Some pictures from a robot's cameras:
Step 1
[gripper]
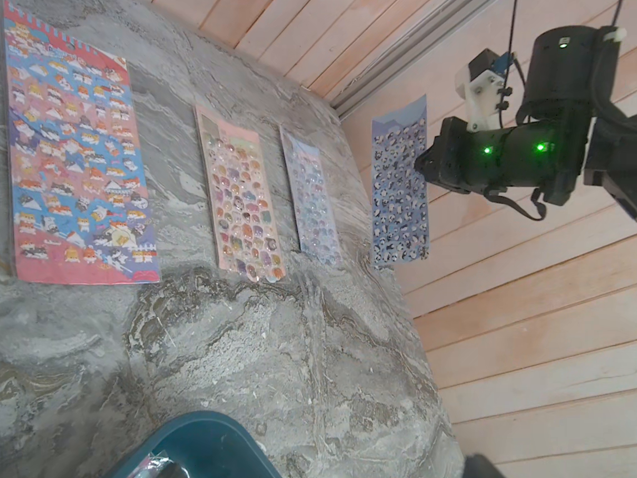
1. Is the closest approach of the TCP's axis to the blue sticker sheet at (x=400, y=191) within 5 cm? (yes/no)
no
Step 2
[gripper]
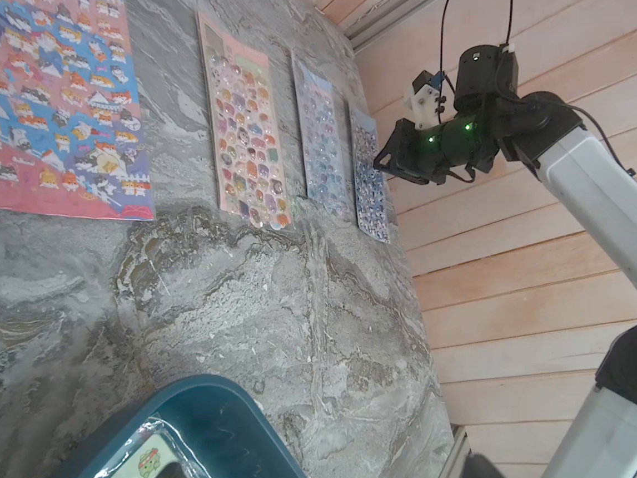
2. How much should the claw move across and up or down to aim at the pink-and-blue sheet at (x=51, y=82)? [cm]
left: 17.3 cm; up: 7.6 cm
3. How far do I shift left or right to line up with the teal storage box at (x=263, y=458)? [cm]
left: 4.0 cm
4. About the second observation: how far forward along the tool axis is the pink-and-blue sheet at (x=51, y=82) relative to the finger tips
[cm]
19.5 cm
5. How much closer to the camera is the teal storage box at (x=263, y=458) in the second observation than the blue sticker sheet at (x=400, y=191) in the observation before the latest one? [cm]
22.6 cm
